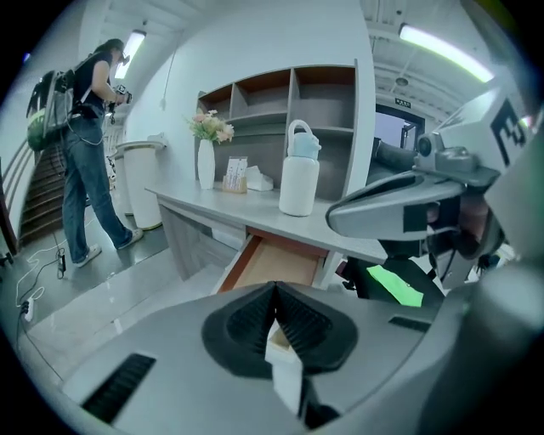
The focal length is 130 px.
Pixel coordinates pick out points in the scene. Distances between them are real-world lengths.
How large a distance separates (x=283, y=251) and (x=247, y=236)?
110 mm

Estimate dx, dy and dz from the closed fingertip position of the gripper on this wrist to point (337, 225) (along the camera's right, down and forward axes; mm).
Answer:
(49, -46, -4)

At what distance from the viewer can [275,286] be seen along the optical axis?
0.328ft

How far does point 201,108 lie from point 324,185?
2.935 ft

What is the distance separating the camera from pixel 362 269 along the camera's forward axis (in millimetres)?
501

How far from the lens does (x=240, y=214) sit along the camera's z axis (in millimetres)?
278

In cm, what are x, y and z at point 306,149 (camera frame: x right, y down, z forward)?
(6.9, -14.4, 24.6)

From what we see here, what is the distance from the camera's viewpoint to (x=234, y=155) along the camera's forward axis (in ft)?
2.417

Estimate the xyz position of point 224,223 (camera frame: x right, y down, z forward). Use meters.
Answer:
(-0.140, 0.015, 0.354)

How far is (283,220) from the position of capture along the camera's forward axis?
269 millimetres

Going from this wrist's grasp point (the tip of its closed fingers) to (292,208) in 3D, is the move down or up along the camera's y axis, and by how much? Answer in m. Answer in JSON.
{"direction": "up", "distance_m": 0.074}

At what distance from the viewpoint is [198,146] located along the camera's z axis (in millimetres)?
684

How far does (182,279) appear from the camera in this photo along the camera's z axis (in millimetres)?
814

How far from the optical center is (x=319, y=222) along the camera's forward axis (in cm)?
27.9

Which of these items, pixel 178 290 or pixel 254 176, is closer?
pixel 254 176

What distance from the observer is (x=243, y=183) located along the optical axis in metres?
0.491

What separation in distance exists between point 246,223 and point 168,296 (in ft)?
3.178

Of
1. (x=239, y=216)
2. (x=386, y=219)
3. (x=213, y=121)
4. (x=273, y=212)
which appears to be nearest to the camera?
(x=386, y=219)

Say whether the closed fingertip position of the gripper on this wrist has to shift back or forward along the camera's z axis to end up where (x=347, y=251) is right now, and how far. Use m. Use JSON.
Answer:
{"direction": "forward", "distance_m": 0.077}

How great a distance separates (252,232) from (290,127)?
0.266 meters

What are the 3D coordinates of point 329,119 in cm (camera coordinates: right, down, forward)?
(24.9, -44.0, 46.2)

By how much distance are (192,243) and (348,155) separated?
1092 mm

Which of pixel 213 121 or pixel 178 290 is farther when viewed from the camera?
pixel 178 290

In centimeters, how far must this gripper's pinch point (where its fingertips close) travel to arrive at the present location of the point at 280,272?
22.7

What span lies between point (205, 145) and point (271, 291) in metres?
0.581

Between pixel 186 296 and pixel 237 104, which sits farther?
pixel 186 296

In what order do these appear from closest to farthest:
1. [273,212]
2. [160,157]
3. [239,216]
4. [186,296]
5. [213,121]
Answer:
[239,216]
[273,212]
[213,121]
[186,296]
[160,157]
